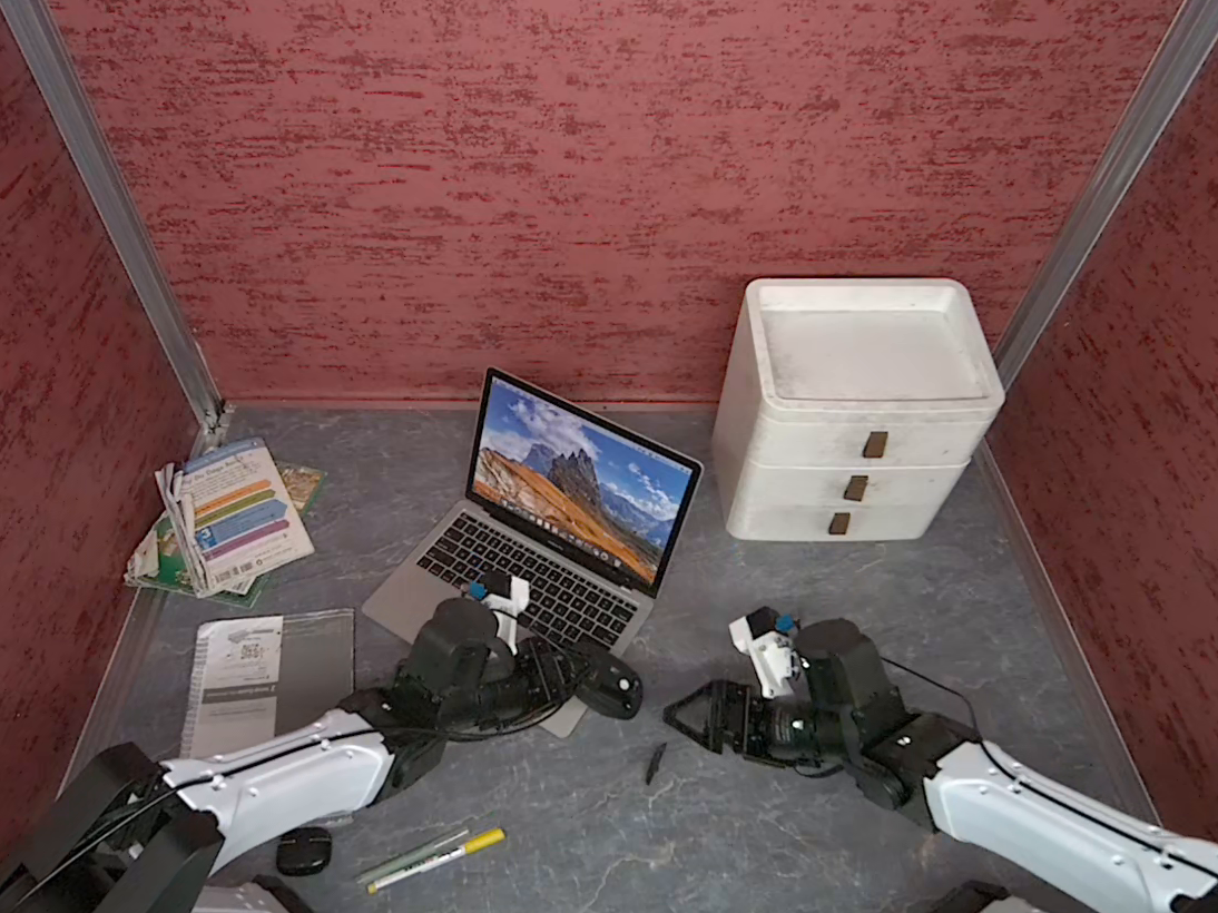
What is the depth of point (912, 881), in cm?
81.5
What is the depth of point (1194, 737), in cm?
85.4
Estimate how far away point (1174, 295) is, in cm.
88.9
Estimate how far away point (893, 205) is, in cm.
100.6
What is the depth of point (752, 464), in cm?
97.3
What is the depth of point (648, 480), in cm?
94.7
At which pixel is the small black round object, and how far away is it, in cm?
(302, 851), 81.1 cm
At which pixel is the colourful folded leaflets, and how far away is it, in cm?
(233, 517), 107.8 cm
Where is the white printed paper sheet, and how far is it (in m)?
(234, 694), 0.920 m
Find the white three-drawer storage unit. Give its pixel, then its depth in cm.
(855, 408), 89.9 cm
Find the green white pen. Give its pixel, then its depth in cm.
(434, 845), 81.9 cm
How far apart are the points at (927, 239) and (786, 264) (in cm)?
18.2
